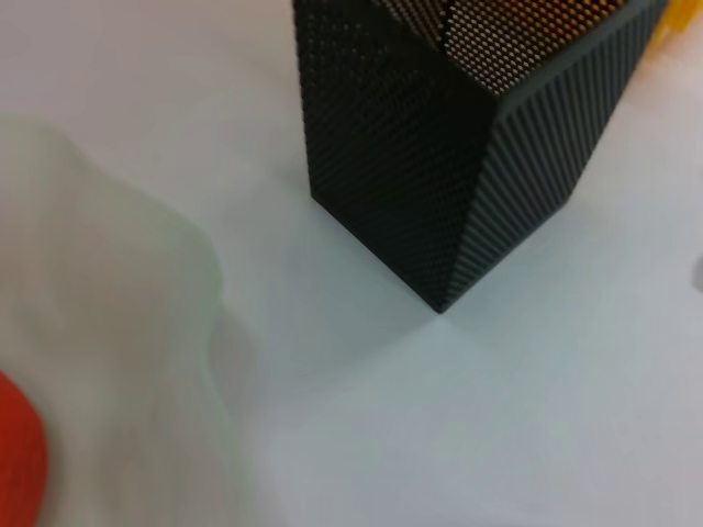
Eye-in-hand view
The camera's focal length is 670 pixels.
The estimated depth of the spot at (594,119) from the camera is twenty centimetres.
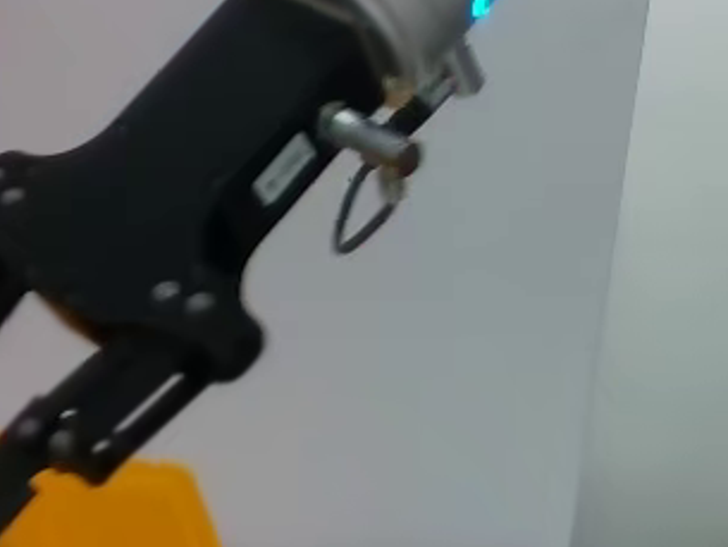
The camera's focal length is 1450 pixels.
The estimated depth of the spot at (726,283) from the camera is two hundred sixty-one centimetres.
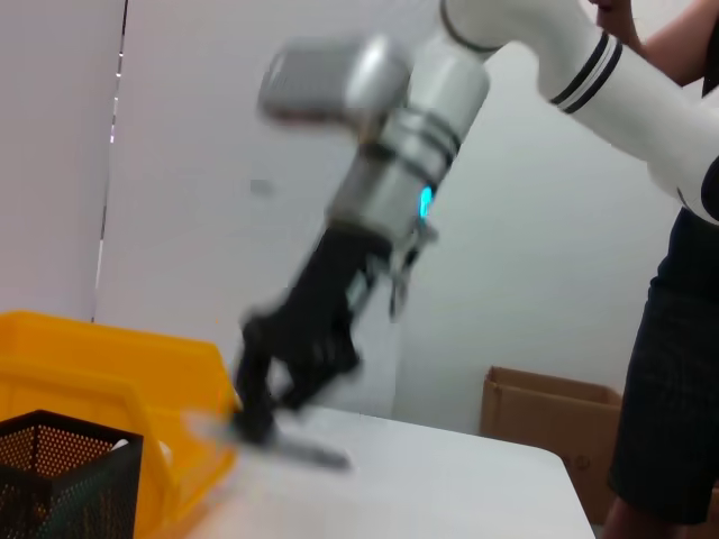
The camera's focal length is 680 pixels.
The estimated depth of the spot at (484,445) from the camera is seventy-eight centimetres.
